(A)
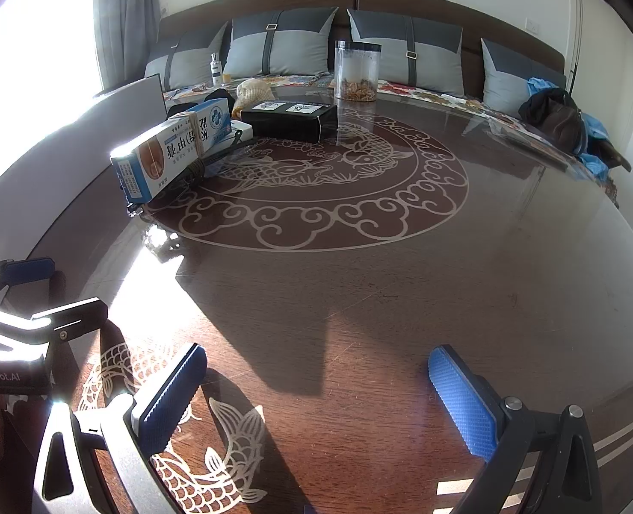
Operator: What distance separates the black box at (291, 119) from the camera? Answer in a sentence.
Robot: Along the camera's viewing axis, the black box at (291, 119) is 258 mm out.
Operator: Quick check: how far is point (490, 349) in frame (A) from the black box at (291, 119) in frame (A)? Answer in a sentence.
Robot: The real-world distance between point (490, 349) in frame (A) and the black box at (291, 119) in frame (A) is approximately 275 mm.
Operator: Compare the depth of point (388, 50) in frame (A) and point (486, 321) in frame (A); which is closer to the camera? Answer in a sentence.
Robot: For point (388, 50) in frame (A) versus point (486, 321) in frame (A), closer to the camera is point (486, 321) in frame (A).
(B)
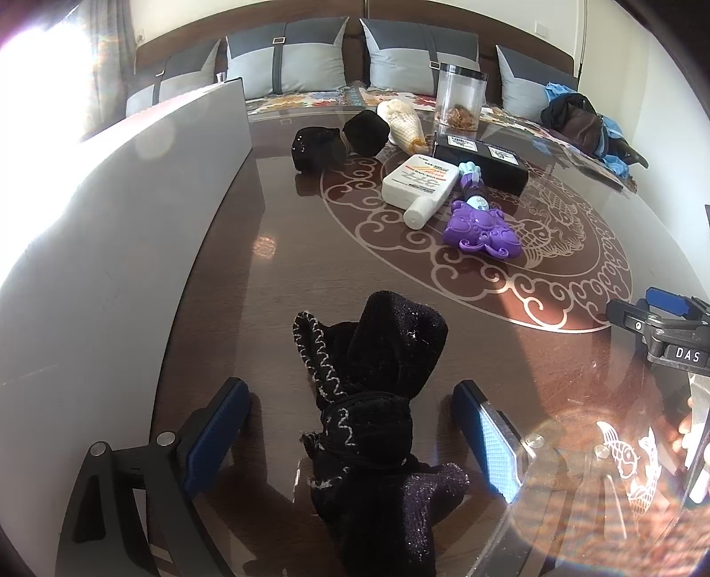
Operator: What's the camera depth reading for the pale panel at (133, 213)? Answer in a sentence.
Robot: In this image, the depth of the pale panel at (133, 213) is roughly 97 mm.
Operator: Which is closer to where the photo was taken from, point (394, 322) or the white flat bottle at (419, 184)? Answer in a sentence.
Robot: Comparing how far point (394, 322) and the white flat bottle at (419, 184) are from the camera, the nearer is point (394, 322).
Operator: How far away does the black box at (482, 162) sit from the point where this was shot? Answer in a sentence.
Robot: The black box at (482, 162) is at a depth of 220 mm.
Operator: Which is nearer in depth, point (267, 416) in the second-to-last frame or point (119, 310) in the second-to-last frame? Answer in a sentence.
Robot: The nearer to the camera, of point (267, 416) in the second-to-last frame and point (119, 310) in the second-to-last frame, is point (267, 416) in the second-to-last frame.
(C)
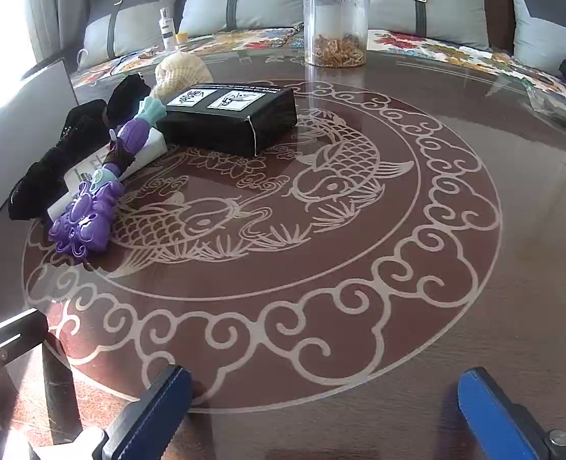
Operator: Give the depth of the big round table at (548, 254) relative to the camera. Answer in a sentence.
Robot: The depth at the big round table at (548, 254) is 136 mm.
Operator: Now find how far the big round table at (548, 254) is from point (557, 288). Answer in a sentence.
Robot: From point (557, 288) to the big round table at (548, 254) it is 25 mm.
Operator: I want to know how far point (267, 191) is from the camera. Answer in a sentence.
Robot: The z-distance from the camera to point (267, 191) is 189 mm.
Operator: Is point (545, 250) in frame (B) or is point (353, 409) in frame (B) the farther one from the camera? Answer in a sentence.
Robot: Between point (545, 250) in frame (B) and point (353, 409) in frame (B), the more distant from the lens is point (545, 250) in frame (B).
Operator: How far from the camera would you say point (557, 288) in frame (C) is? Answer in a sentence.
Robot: The camera sees point (557, 288) in frame (C) at a depth of 119 mm.
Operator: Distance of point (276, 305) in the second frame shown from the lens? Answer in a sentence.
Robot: From where the picture was taken, point (276, 305) in the second frame shown is about 149 mm away.
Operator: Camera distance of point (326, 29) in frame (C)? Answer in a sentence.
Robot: Point (326, 29) in frame (C) lies at roughly 347 mm from the camera.
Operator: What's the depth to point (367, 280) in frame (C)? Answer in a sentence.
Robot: The distance from the camera to point (367, 280) in frame (C) is 138 mm.
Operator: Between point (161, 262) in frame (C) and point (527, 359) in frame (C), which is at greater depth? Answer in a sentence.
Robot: Between point (527, 359) in frame (C) and point (161, 262) in frame (C), the one that lies farther from the camera is point (161, 262) in frame (C).
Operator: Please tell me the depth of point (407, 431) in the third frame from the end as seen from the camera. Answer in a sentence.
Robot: The distance from the camera to point (407, 431) in the third frame from the end comes out to 89 mm.
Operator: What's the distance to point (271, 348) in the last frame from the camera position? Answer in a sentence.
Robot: Along the camera's viewing axis, point (271, 348) in the last frame is 120 mm out.
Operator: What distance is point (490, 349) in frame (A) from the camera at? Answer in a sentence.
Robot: The camera sees point (490, 349) in frame (A) at a depth of 113 mm.
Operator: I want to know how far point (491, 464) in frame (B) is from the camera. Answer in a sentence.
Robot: The image puts point (491, 464) in frame (B) at a depth of 68 mm.
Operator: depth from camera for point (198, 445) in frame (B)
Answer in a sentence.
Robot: Point (198, 445) in frame (B) sits 65 mm from the camera.
